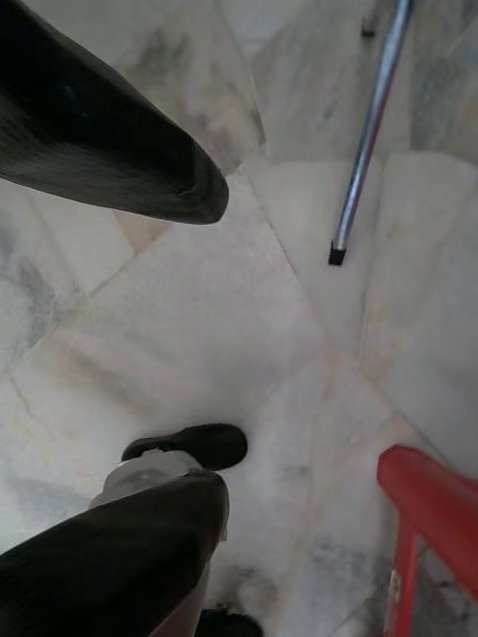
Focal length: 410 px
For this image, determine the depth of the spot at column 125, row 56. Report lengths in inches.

27.9

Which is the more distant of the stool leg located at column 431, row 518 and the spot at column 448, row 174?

spot at column 448, row 174

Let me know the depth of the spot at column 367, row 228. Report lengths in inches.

24.9

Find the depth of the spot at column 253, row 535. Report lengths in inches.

24.3

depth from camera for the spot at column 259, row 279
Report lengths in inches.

25.3

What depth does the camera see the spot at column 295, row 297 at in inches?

25.0

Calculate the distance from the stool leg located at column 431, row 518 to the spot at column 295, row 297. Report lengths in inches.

13.6

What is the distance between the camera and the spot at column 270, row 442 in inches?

24.5

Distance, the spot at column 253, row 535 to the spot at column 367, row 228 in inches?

20.1

